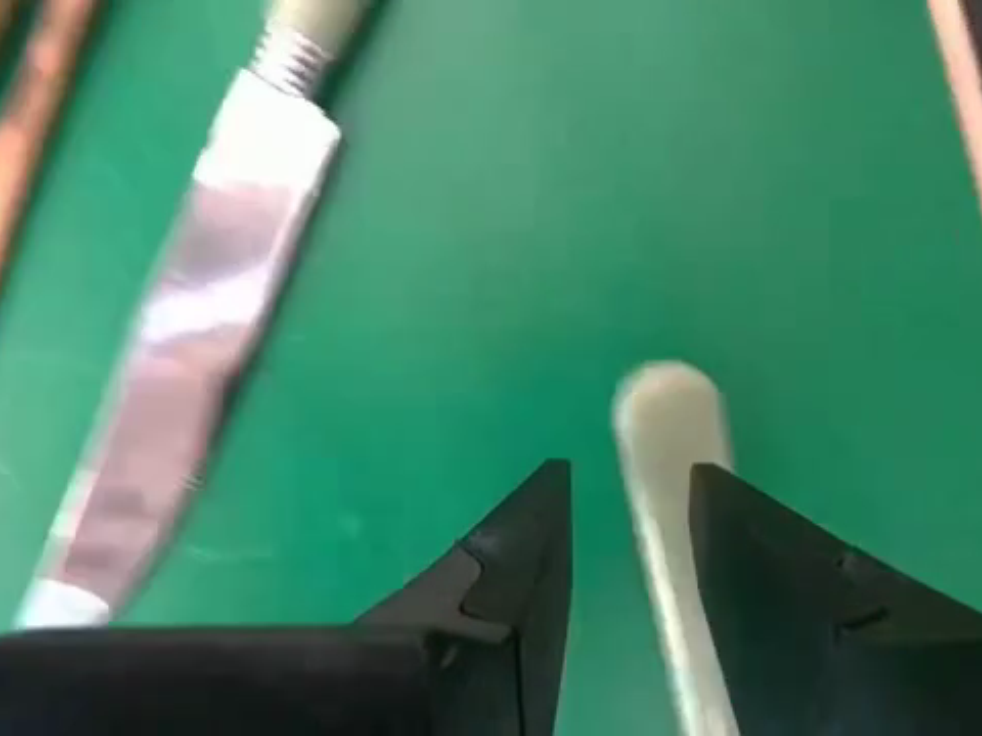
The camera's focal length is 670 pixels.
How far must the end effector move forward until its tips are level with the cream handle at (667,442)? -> Roughly 0.8 inches ahead of the tips.
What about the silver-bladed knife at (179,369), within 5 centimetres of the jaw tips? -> nope
